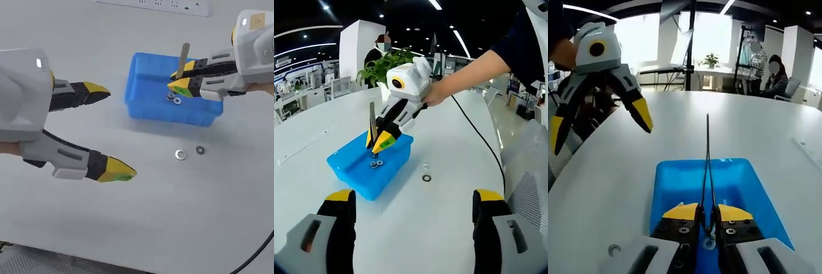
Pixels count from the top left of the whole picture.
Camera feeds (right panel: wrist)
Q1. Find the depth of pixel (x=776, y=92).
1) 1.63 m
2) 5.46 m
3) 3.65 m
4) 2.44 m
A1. 1) 1.63 m

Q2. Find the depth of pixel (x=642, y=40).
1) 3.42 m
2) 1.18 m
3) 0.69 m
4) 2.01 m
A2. 1) 3.42 m

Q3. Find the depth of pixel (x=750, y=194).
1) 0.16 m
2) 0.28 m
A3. 1) 0.16 m

